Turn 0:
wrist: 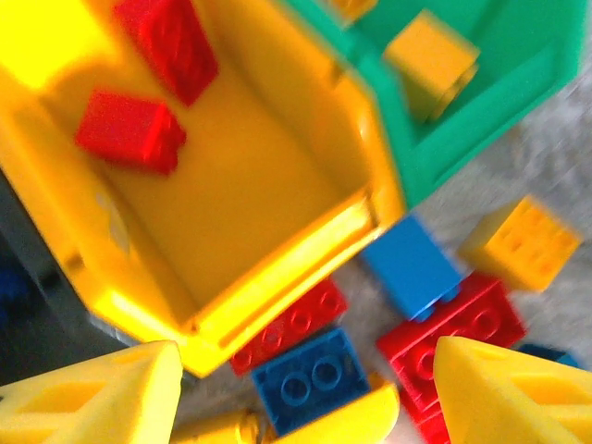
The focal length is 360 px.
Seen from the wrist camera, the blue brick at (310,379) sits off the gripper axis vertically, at 3 inches down.
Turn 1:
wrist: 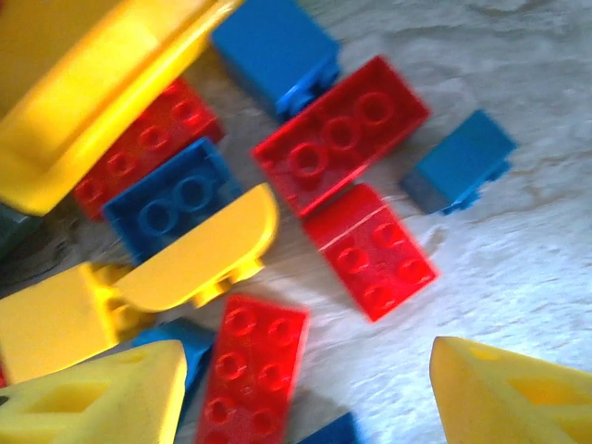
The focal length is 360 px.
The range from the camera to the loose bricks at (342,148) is 5 inches.
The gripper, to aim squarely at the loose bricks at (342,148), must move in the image up.
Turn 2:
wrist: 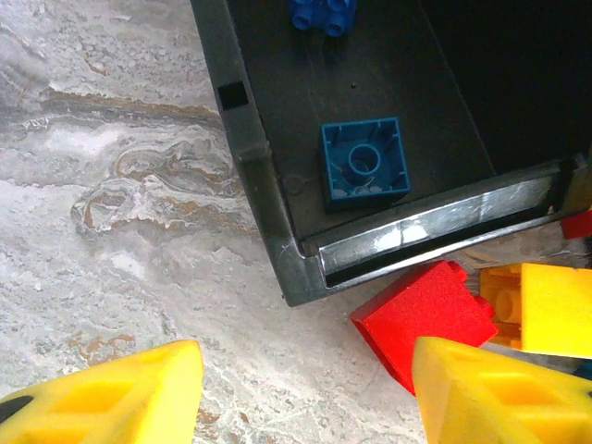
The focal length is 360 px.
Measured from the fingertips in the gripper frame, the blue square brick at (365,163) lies 1 inch right, 1 inch up and 3 inches forward.
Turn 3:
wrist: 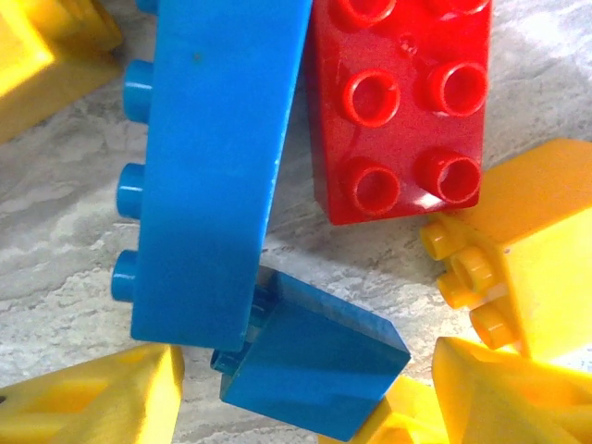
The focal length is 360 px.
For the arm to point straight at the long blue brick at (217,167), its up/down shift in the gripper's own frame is 2 inches up.
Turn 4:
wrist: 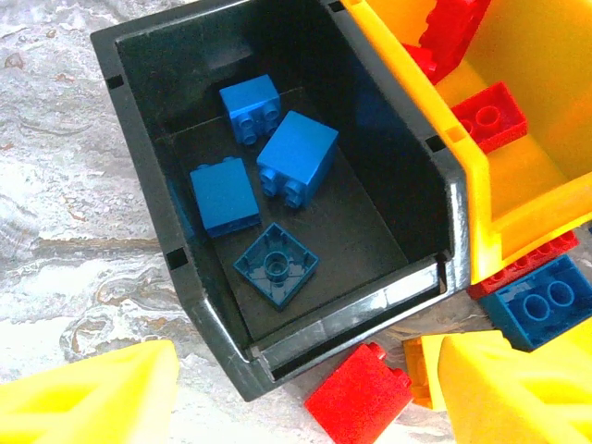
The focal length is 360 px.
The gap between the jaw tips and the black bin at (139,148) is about 4 inches.
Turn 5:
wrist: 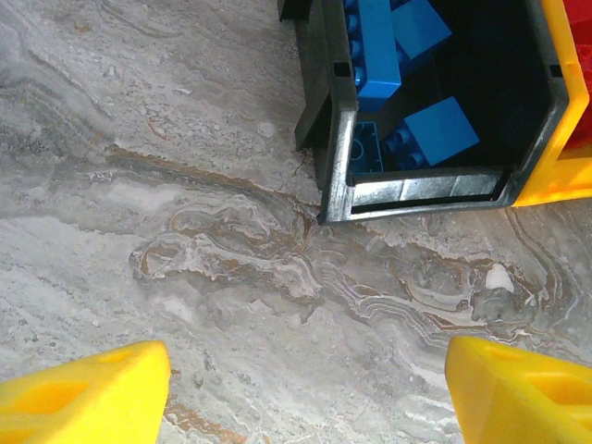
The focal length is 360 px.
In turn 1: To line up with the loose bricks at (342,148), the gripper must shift right.
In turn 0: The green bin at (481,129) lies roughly 6 inches from the fingertips.
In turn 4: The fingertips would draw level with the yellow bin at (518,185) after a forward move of 6 inches.
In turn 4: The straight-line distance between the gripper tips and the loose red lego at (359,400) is 3 inches.
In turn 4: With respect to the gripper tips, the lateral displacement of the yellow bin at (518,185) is 5 inches right.
